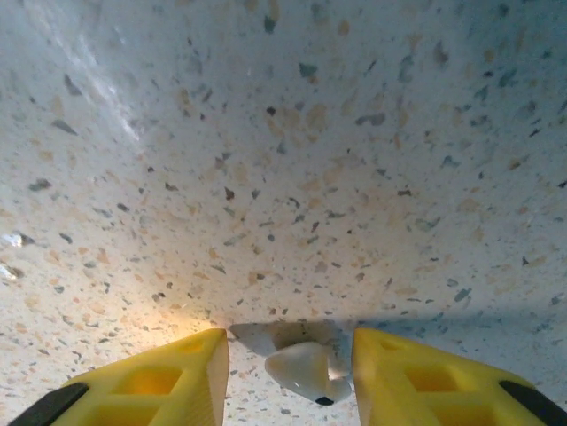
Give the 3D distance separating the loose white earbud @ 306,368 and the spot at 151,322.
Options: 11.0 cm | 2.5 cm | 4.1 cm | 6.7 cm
4.1 cm
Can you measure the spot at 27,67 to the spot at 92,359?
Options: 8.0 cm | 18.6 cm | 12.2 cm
8.0 cm
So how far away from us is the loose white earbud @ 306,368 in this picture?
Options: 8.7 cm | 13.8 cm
8.7 cm
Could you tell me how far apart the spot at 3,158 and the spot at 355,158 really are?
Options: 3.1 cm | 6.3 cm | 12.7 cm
6.3 cm
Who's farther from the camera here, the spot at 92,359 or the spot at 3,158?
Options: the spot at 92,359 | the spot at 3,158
the spot at 92,359
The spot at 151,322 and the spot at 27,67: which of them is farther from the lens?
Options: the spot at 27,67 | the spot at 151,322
the spot at 151,322
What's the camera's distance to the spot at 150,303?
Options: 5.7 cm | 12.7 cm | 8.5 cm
8.5 cm
